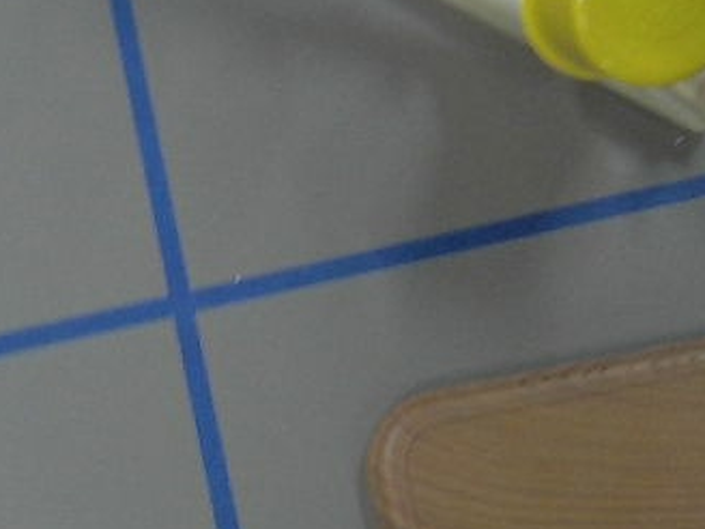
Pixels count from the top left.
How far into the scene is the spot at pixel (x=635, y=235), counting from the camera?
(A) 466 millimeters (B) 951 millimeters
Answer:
A
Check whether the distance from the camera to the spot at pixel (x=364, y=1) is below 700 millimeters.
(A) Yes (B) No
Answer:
A
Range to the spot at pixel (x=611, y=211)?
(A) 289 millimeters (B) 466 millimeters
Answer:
B
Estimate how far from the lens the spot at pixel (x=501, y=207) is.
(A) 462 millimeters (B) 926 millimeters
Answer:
A
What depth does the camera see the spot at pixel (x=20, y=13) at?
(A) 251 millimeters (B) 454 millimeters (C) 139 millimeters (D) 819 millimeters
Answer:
B
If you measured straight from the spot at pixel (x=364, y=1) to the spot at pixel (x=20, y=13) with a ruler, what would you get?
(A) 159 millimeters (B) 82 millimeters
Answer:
A
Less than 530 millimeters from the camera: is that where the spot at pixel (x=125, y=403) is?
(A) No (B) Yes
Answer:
B
